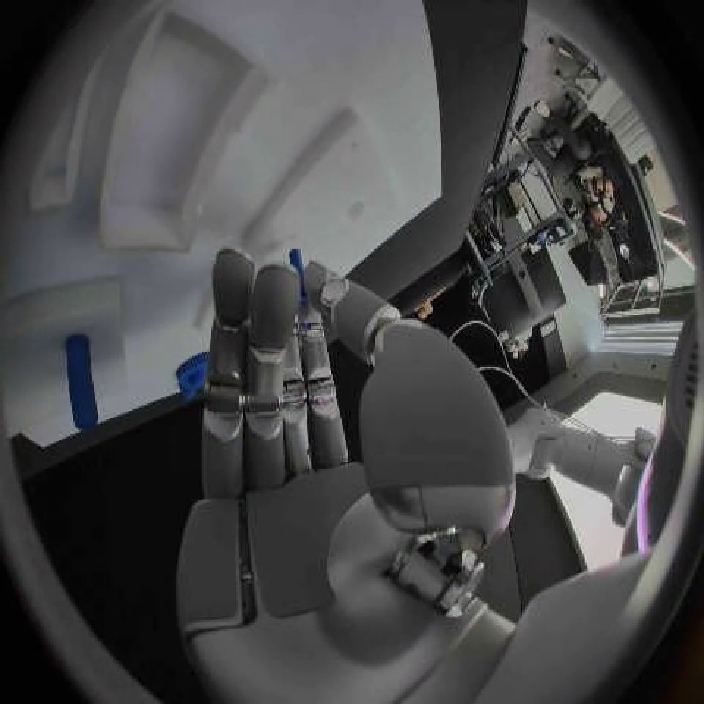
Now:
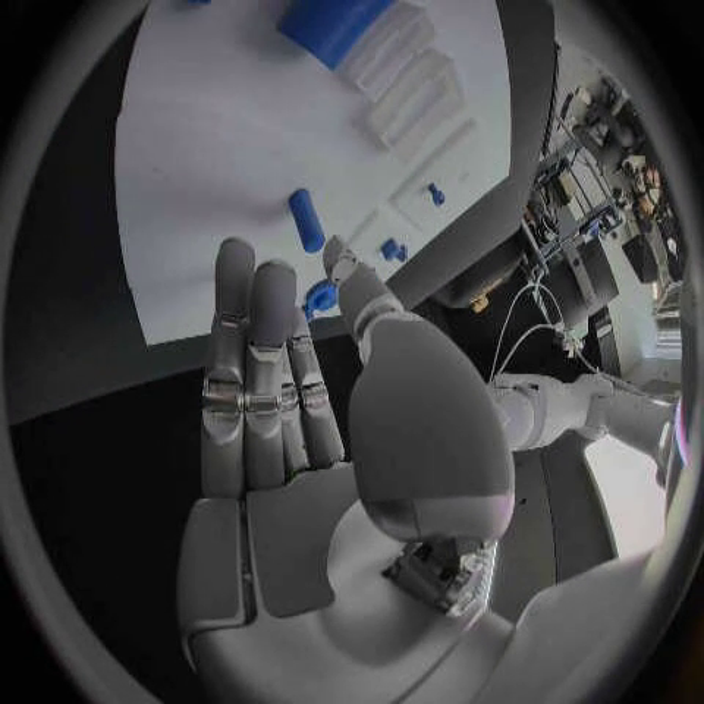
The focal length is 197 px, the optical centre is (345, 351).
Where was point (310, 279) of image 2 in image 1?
[172, 364]
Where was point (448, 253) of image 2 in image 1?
[369, 285]
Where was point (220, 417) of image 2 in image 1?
on the gripper
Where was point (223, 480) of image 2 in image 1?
on the gripper
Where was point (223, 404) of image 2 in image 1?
on the gripper
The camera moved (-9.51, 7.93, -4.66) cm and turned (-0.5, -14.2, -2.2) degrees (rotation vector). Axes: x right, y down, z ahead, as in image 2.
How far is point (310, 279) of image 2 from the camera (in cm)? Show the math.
Same point in image 1: (172, 364)
Lens distortion: too large to triangulate
Estimated depth ≈ 25.1 cm
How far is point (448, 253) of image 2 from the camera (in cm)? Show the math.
Same point in image 1: (369, 285)
Lens distortion: too large to triangulate
Estimated depth ≈ 40.1 cm
